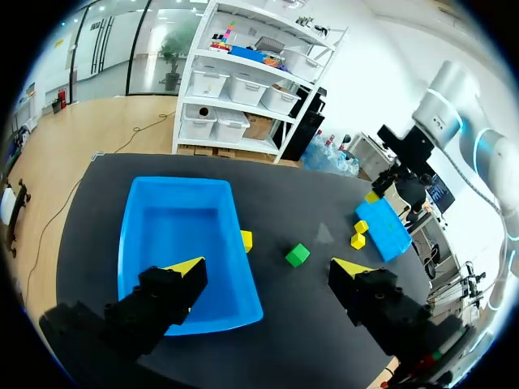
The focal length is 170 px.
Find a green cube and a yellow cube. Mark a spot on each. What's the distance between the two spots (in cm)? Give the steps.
Green cube: at (300, 253), depth ≈ 30.5 cm
Yellow cube: at (358, 239), depth ≈ 40.2 cm
Gap across the image ≈ 18.1 cm
Depth gap = 40.2 - 30.5 = 9.7 cm
Total distance = √(gap across the image² + depth gap²) = √(18.1² + 9.7²) = 20.5 cm
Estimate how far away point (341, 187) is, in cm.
62.0
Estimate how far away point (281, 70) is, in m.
1.107
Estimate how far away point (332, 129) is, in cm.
233.4
